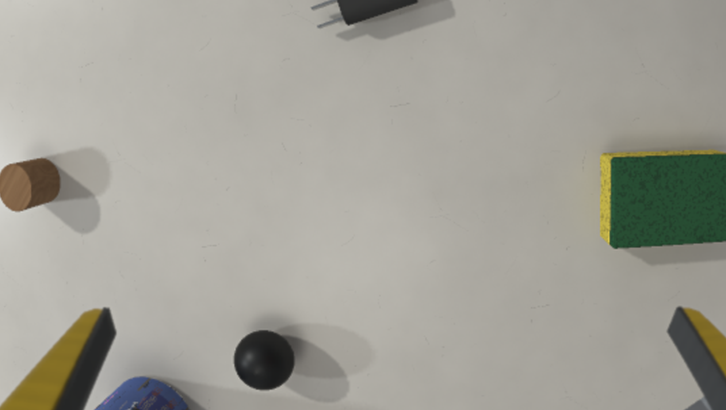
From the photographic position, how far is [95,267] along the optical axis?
1.382 ft

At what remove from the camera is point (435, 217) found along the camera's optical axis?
0.38m

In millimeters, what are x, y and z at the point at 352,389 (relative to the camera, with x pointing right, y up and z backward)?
(-7, -135, -412)

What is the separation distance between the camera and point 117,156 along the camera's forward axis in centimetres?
40.1

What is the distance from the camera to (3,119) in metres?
0.41

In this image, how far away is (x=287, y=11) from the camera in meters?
0.37

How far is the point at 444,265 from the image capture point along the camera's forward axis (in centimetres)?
38.5

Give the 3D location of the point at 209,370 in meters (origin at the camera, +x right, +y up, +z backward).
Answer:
(-0.118, -0.128, -0.425)

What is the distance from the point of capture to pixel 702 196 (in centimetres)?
32.4

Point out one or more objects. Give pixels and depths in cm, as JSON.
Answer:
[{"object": "sponge", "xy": [667, 198], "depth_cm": 32.8}, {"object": "cylinder", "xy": [29, 184], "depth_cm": 37.5}, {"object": "ball", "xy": [264, 360], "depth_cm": 37.2}]

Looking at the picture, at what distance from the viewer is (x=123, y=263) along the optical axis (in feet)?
1.37
